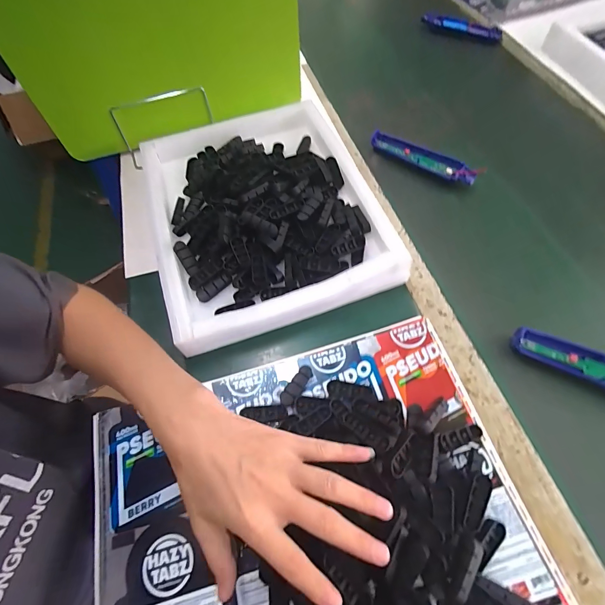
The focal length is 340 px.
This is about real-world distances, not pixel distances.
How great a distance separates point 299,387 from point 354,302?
0.429 ft

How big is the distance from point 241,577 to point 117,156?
63.2 centimetres

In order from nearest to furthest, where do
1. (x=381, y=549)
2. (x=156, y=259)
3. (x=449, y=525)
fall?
1. (x=381, y=549)
2. (x=449, y=525)
3. (x=156, y=259)

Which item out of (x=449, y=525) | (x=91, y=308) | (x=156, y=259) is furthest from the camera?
(x=156, y=259)

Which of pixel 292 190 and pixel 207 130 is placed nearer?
pixel 292 190

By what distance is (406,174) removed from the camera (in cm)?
55.7

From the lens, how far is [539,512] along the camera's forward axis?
1.040 ft

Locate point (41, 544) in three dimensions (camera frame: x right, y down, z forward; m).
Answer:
(-0.228, 0.211, 0.299)

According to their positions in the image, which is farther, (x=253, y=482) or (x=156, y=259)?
(x=156, y=259)

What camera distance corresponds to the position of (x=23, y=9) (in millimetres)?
354

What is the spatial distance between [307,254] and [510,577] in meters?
0.358

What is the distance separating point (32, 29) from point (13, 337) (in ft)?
1.125

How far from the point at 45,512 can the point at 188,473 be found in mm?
147

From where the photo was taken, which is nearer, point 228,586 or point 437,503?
point 228,586

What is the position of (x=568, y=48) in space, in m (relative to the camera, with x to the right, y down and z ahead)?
(0.475, -0.453, 0.611)

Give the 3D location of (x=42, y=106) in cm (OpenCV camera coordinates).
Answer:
(-36.0, -27.1, 47.5)

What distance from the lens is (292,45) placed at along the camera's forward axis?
0.512 metres

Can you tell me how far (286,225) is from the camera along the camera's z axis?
435 mm

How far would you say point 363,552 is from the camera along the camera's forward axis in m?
0.249

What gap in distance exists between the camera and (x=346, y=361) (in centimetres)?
38.4

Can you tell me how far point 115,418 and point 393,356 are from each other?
0.994 ft

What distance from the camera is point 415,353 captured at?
1.244ft

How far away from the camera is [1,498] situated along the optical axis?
26.6cm
